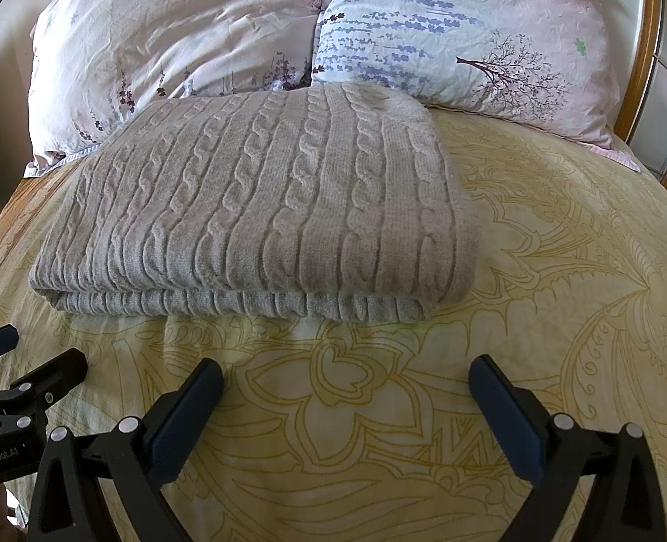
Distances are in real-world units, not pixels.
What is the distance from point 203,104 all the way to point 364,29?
18.4 centimetres

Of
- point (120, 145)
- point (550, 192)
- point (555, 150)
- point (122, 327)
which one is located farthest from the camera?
point (555, 150)

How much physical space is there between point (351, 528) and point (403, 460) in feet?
0.107

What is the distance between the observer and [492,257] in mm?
143

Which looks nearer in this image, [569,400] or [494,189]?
[569,400]

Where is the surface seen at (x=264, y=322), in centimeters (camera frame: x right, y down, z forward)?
(-3.1, 2.3, 12.9)

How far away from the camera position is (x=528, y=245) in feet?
0.482

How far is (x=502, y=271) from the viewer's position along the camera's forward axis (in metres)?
0.137

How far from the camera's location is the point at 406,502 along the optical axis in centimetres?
7.9

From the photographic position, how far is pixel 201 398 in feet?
0.293

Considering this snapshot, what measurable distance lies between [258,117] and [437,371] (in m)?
0.167

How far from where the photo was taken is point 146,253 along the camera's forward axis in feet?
0.350

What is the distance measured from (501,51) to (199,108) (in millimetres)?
294

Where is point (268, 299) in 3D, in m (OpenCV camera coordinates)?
(-0.027, 0.012, 0.121)

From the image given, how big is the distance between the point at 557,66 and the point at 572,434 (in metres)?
0.362

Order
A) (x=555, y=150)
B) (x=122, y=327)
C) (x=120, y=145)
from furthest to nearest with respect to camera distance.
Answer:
(x=555, y=150) → (x=120, y=145) → (x=122, y=327)

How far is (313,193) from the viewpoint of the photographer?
0.121 meters

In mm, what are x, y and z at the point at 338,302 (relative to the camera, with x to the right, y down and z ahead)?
(2, 13, 120)

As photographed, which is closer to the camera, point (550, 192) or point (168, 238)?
point (168, 238)

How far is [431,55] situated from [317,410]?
31.6cm

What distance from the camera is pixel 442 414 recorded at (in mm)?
99

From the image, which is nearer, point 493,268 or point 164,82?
point 493,268

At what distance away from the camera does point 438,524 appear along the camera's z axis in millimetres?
71
